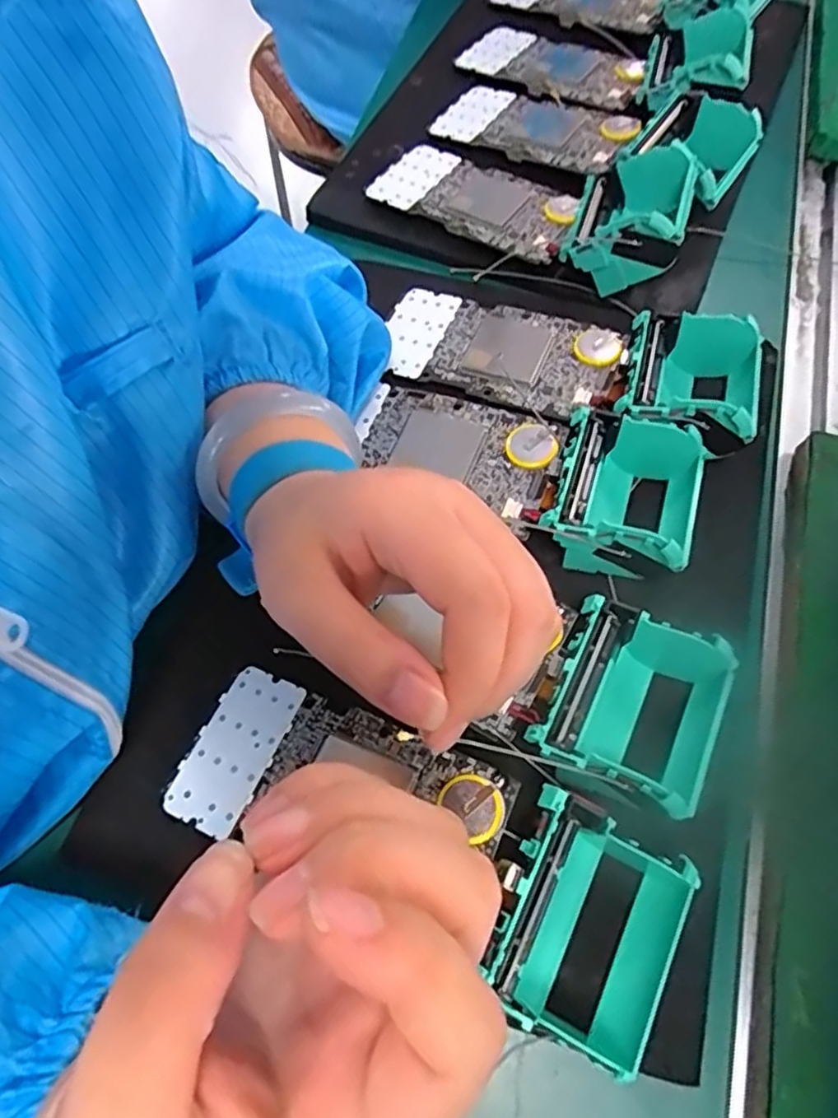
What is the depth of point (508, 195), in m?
0.345
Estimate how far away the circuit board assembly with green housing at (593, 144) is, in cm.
39.5
